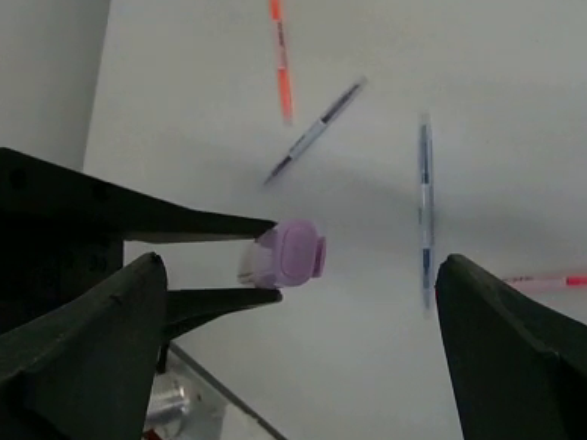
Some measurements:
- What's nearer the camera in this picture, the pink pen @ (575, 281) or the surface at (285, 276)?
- the surface at (285, 276)
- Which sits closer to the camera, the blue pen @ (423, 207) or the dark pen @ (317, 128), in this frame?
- the blue pen
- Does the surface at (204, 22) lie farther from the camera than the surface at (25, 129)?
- nope
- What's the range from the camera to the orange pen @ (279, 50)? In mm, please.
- 553 mm
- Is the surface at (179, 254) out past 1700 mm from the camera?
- nope
